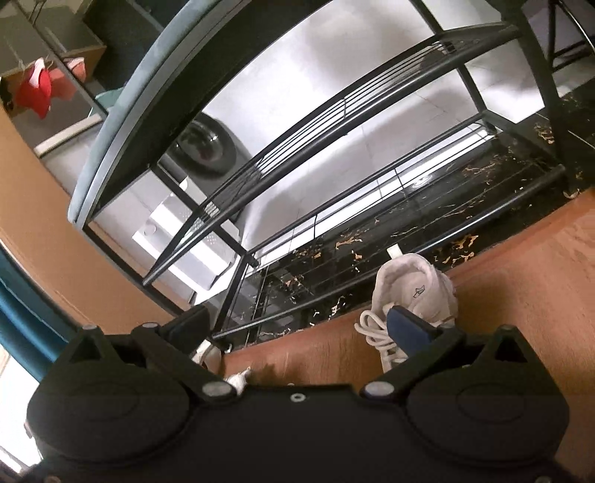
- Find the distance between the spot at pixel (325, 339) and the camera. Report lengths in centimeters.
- Roughly 44.5 cm.
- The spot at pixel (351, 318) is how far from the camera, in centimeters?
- 44.1 cm or so.
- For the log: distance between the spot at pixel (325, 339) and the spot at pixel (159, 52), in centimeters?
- The distance is about 48.1 cm.
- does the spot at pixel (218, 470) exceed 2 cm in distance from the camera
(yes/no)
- yes
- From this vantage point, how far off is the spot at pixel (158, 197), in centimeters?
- Roughly 112.6 cm.
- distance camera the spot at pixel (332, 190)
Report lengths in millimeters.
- 867 mm, roughly.
